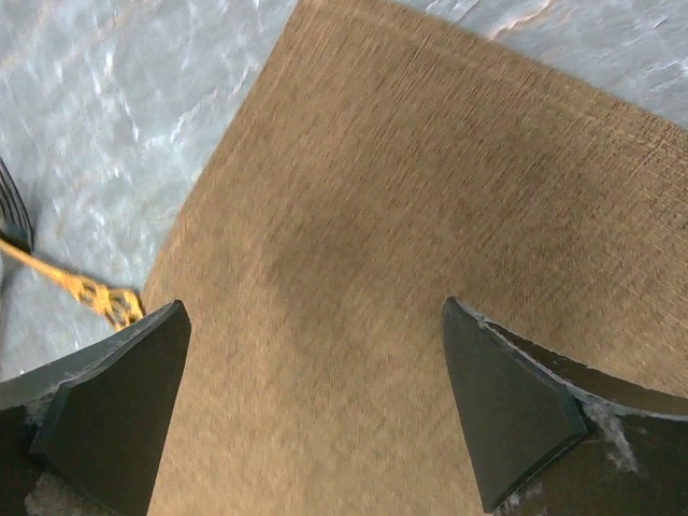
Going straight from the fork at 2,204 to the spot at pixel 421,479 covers 240 mm.
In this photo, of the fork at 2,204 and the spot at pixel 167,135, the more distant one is the fork at 2,204.
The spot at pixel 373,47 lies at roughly 167 mm from the camera.
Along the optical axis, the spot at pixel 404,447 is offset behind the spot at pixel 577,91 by 23 mm.
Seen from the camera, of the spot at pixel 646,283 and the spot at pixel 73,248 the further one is the spot at pixel 73,248.
